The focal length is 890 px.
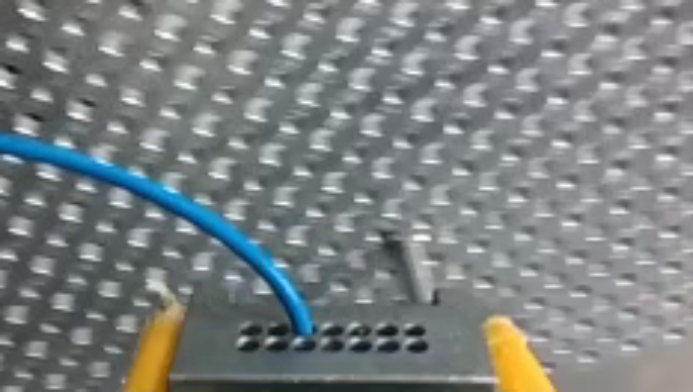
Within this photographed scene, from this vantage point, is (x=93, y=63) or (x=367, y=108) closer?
(x=93, y=63)

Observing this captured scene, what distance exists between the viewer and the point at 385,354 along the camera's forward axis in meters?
0.119

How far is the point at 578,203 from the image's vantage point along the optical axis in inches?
14.67

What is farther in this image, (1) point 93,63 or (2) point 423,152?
(2) point 423,152

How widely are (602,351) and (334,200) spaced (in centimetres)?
15.6

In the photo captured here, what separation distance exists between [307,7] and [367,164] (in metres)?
0.069

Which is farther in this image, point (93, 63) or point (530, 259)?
point (530, 259)

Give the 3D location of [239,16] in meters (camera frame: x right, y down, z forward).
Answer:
(-0.037, -0.063, 0.311)

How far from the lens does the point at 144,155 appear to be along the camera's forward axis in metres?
0.335

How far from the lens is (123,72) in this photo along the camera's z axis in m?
0.317

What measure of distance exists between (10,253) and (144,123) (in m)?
0.081

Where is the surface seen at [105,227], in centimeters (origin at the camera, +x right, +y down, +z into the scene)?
(-9.5, 1.2, 35.1)

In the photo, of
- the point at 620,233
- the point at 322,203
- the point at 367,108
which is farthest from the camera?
the point at 620,233

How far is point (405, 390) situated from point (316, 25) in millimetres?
219

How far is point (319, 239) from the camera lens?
365 millimetres

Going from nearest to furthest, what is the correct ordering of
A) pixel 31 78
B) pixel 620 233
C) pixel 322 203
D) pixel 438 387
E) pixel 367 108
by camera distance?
pixel 438 387 < pixel 31 78 < pixel 367 108 < pixel 322 203 < pixel 620 233

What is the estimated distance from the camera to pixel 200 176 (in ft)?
1.127

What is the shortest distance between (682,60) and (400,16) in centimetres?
11.1

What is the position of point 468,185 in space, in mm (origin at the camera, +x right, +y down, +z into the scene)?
(49, -4, 361)

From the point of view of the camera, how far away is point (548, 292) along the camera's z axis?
15.59 inches

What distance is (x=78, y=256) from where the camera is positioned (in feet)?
1.165

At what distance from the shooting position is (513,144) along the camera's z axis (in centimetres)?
35.6

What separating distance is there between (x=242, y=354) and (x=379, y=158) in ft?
0.780
